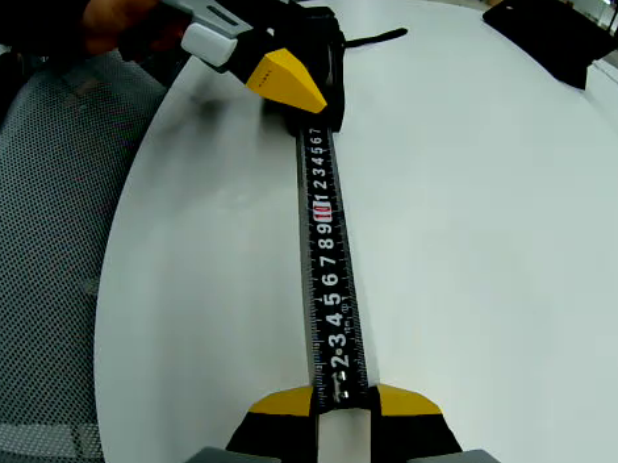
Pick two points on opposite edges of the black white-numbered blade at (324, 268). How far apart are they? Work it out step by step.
True span ≈ 2.2 cm
Endpoints: (303, 271), (350, 266)
Span in pixels = √((350 - 303)² + (271 - 266)²) = 47 px
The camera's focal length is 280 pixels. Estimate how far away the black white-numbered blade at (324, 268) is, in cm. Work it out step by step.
Depth = focal length × true span / span in pixels = 280 × 2.2 / 47 = 13.1 cm
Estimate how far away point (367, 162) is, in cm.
18.1
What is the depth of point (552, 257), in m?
0.151
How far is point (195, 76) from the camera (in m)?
0.253
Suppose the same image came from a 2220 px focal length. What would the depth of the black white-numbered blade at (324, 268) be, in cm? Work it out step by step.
Depth = focal length × true span / span in pixels = 2220 × 2.2 / 47 = 103.9 cm
